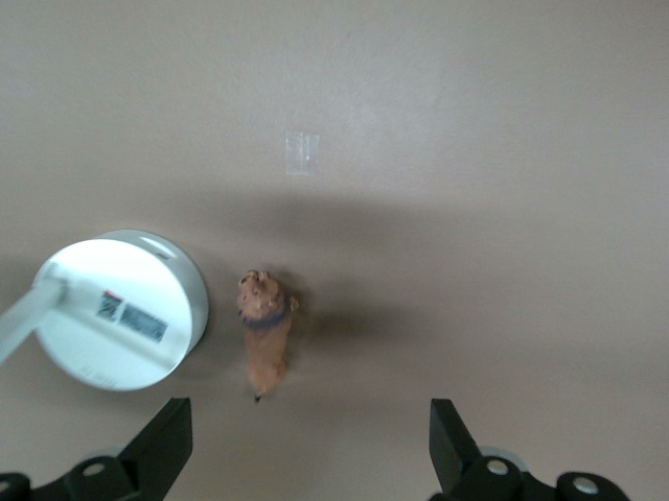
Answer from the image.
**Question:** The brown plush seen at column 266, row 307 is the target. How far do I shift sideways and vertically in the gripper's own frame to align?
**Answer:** left by 3.4 cm and up by 2.2 cm

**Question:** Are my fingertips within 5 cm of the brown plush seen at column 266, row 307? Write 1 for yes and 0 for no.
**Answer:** 0

